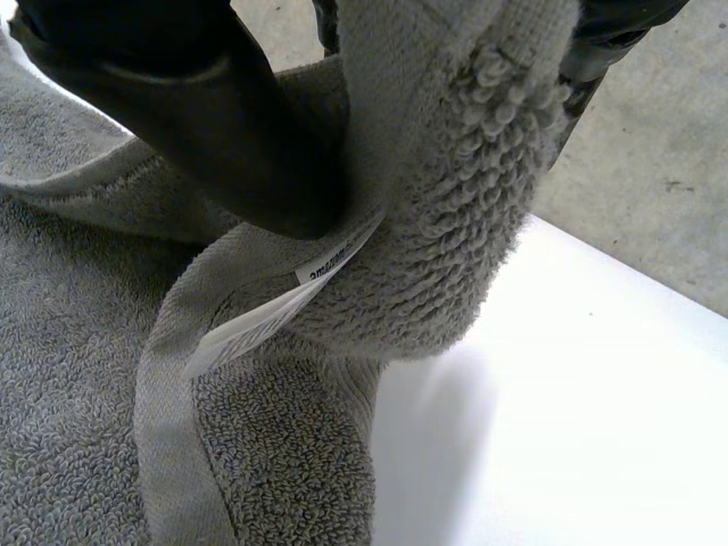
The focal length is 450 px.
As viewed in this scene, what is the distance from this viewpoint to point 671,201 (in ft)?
1.72

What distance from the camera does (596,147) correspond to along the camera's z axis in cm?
54.7

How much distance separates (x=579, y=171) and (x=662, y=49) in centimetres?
15.1

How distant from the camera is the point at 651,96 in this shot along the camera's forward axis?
0.51 metres

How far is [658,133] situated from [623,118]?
0.04 meters

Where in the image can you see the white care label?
(267, 307)

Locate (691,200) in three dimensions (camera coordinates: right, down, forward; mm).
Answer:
(383, -79, 514)

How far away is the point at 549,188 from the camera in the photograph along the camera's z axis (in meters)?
0.59

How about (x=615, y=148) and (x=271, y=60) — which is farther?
(x=271, y=60)

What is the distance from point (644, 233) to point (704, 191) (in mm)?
74

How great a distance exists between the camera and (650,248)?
21.56 inches

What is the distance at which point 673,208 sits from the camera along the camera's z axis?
52.4cm

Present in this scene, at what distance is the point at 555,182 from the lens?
22.86 inches

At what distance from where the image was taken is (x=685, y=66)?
19.04 inches

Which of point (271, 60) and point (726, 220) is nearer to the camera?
point (726, 220)

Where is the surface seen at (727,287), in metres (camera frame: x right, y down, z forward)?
(0.430, 0.021, 0.519)

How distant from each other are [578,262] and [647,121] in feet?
0.60
